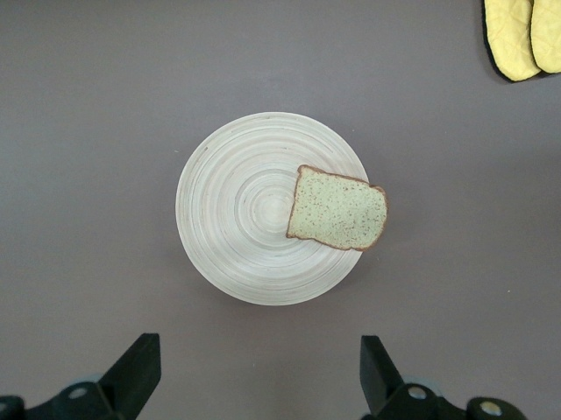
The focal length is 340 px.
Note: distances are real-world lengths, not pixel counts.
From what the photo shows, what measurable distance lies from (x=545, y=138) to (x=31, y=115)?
0.804m

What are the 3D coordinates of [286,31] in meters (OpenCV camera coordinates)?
(0.004, -0.272, 0.505)

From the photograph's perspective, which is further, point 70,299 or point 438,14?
point 70,299

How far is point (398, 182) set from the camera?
1.793ft

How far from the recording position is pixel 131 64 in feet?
1.672

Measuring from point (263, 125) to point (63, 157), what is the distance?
32.1 centimetres

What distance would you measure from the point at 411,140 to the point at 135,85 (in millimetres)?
436

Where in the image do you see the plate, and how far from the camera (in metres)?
(237, 211), 0.546 metres

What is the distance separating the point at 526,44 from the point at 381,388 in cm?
60.6

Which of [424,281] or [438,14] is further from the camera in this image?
[424,281]

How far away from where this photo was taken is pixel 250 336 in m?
0.590

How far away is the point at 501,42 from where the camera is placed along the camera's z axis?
50.7 cm

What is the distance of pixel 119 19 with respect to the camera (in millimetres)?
499

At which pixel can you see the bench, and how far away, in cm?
[106,105], 52.0 cm

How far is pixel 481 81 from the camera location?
518mm

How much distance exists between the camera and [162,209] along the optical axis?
551mm

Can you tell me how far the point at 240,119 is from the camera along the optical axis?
0.503 m

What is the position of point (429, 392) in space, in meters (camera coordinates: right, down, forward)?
(0.045, 0.055, 0.104)

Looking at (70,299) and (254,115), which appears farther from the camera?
(70,299)
